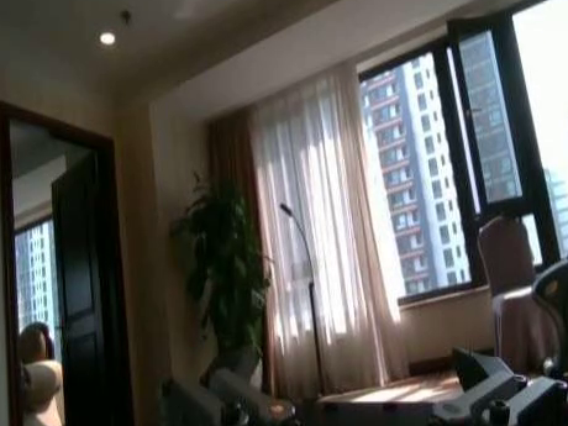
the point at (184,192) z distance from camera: 408 cm
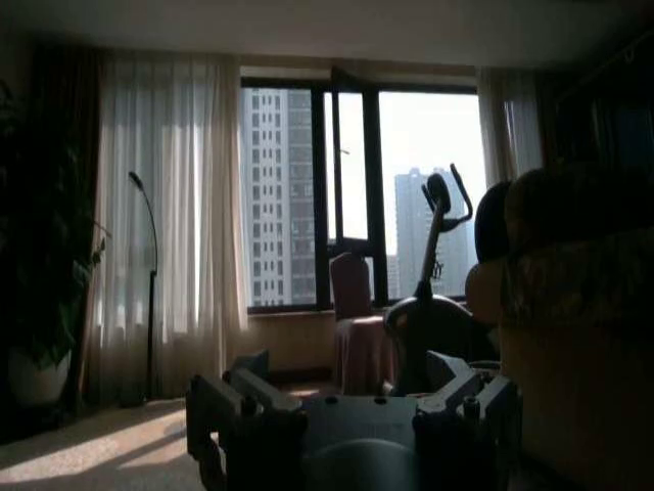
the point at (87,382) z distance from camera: 277 cm
